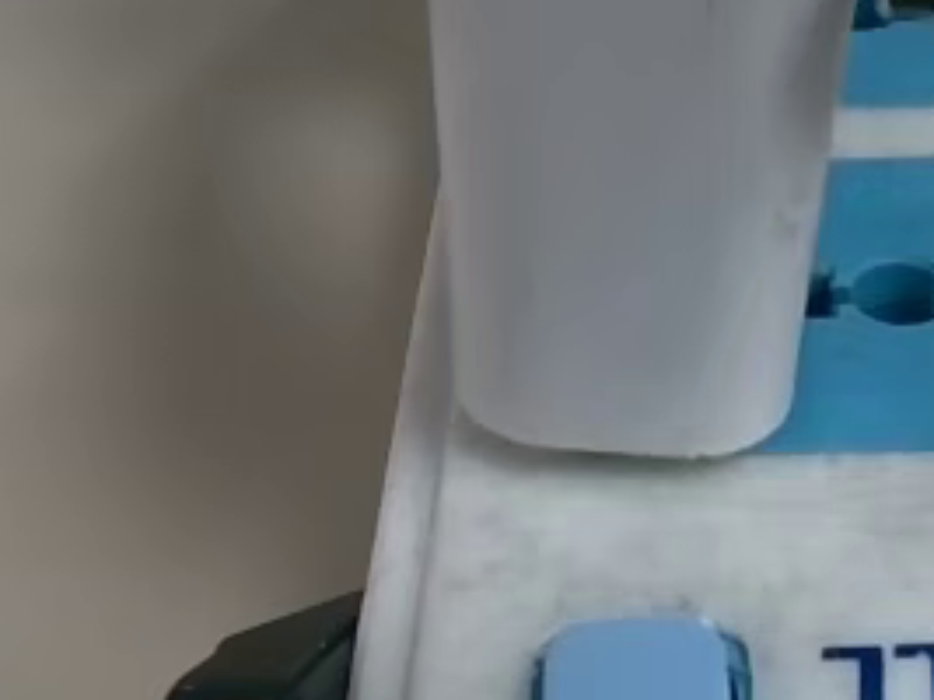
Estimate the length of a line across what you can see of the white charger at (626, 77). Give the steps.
Physical span ≈ 2.2 cm
Opposite edges: (435, 77), (837, 77)
Span in pixels = 837 - 435 = 402 px
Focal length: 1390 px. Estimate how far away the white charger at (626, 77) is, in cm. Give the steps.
Depth = focal length × physical span / span in pixels = 1390 × 2.2 / 402 = 7.6 cm
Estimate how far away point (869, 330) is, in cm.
10.2
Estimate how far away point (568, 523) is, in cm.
9.2
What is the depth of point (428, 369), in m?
0.105
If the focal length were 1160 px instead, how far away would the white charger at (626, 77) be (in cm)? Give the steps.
Depth = focal length × physical span / span in pixels = 1160 × 2.2 / 402 = 6.3 cm
